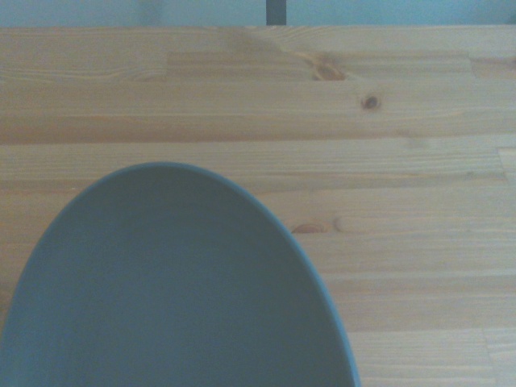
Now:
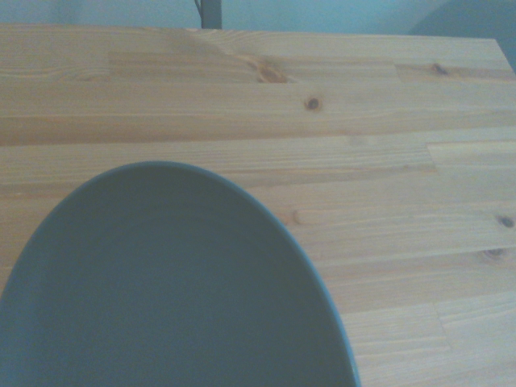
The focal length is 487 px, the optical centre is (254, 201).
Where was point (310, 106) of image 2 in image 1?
[366, 105]
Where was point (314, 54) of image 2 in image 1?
[378, 49]
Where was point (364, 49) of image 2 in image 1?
[436, 42]
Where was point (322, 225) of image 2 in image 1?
[365, 234]
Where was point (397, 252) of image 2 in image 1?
[447, 268]
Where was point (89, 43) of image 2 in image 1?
[150, 44]
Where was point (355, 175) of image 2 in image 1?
[409, 181]
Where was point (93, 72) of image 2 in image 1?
[150, 73]
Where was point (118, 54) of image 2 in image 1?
[176, 54]
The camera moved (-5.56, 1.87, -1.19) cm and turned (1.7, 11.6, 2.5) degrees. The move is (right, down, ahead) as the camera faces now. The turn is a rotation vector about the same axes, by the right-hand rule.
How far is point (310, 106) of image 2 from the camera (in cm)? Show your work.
Same point in image 1: (366, 105)
Lens distortion: small
Without the rotation = (366, 105) rotated by (-1.7, -11.6, -2.5) degrees = (261, 120)
Disparity in x = 261 - 310 = -49 px
Pixels from centre = 261 - 254 = 7 px
Depth = (focal length × move right - pixels from centre × move ahead) / disparity = (487 × (-5.56) - 7 × (-1.19)) / (-49) = (-2707.72 - (-8.33)) / (-49) = -2699.39 / (-49) = 55.1 cm
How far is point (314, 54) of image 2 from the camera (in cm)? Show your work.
Same point in image 1: (378, 49)
Lens distortion: small
Without the rotation = (378, 49) rotated by (-1.7, -11.6, -2.5) degrees = (270, 66)
Disparity in x = 270 - 314 = -44 px
Pixels from centre = 270 - 254 = 16 px
Depth = (focal length × move right - pixels from centre × move ahead) / disparity = (487 × (-5.56) - 16 × (-1.19)) / (-44) = (-2707.72 - (-19.04)) / (-44) = -2688.68 / (-44) = 61.1 cm
